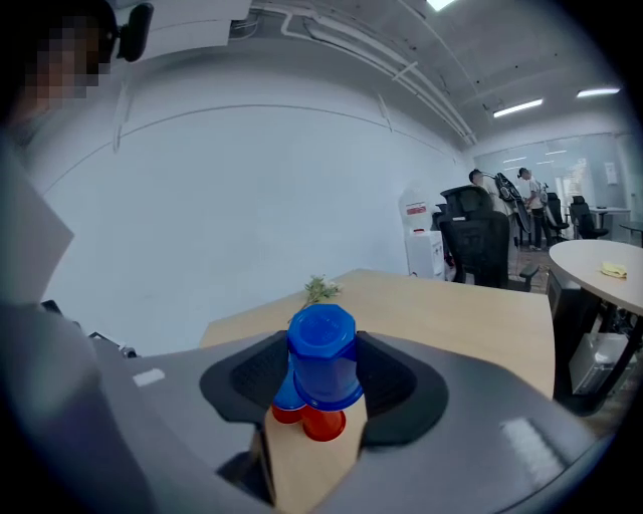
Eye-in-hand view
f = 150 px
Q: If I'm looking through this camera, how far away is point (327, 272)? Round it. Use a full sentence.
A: Along the camera's viewing axis, point (327, 272) is 108 cm out.
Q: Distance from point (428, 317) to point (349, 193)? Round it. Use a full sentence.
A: Taking depth into account, point (349, 193) and point (428, 317) are 104 cm apart.
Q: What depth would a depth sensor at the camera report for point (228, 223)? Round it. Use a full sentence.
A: Measured from the camera, point (228, 223) is 79 cm away.
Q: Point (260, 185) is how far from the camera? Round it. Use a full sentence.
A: The depth of point (260, 185) is 86 cm.
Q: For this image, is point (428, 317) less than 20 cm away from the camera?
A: no
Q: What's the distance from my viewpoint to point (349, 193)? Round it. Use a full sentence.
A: Relative to the camera, point (349, 193) sits at a depth of 115 cm.
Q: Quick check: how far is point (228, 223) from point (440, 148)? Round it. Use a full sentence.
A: The distance from point (228, 223) to point (440, 148) is 362 cm.
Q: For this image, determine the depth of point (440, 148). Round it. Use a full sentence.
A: Along the camera's viewing axis, point (440, 148) is 207 cm out.
